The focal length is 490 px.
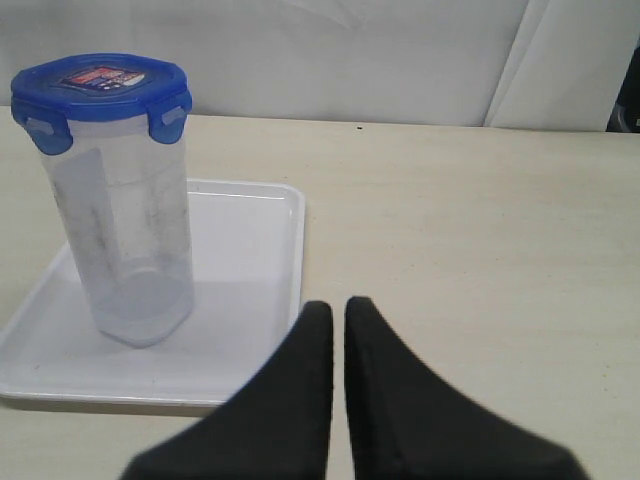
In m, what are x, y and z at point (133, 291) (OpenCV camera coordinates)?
(-0.117, 0.045, 0.314)

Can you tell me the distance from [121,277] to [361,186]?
310 millimetres

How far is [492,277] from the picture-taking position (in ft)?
1.422

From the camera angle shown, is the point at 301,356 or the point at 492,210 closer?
the point at 301,356

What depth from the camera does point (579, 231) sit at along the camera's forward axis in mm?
503

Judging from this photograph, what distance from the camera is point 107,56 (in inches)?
11.03

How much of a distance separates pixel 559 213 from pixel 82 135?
474 mm

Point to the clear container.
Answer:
[126, 241]

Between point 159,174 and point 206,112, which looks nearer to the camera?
point 159,174

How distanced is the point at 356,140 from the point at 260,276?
0.298m

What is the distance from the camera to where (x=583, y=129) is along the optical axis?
0.686m

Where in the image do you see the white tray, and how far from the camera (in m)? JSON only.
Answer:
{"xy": [251, 251], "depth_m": 0.446}

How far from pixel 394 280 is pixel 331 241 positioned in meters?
0.074

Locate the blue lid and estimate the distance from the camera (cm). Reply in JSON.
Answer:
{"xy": [99, 79], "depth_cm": 25.0}

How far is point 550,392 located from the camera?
0.337 m

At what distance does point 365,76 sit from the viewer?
0.643 meters

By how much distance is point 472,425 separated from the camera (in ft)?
0.206

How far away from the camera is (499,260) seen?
0.454 m

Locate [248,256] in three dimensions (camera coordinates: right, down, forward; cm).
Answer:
(-6.3, 3.2, 44.0)

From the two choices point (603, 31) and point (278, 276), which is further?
point (603, 31)
